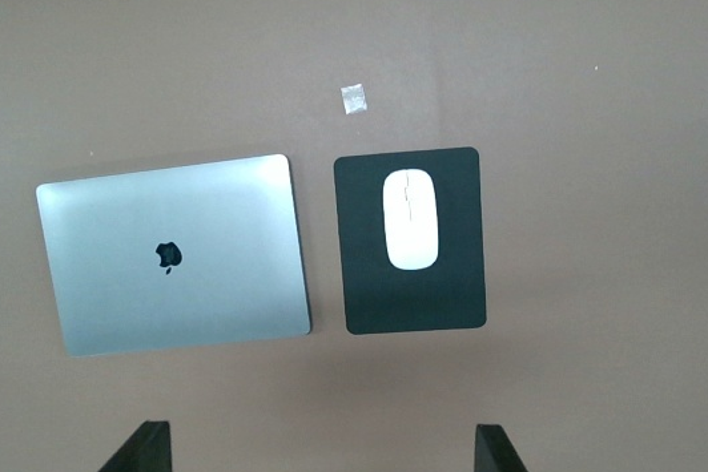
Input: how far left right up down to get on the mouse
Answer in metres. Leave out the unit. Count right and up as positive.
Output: +0.070, +0.061
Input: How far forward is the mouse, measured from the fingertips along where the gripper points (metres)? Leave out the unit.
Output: 0.428
